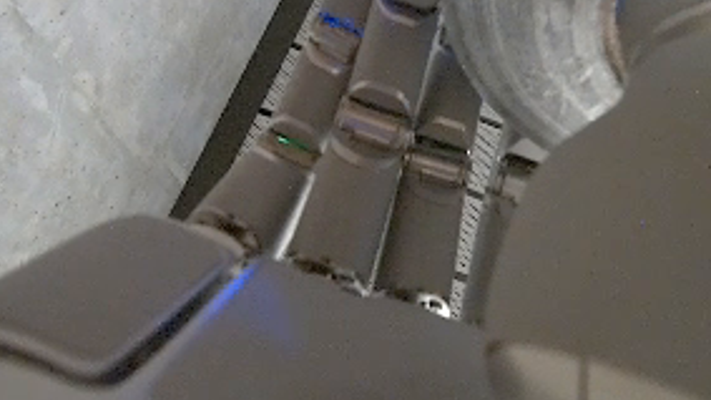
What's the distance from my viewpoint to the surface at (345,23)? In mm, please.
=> 128 mm
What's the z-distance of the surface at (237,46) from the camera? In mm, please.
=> 1383 mm
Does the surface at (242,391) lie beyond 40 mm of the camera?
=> yes
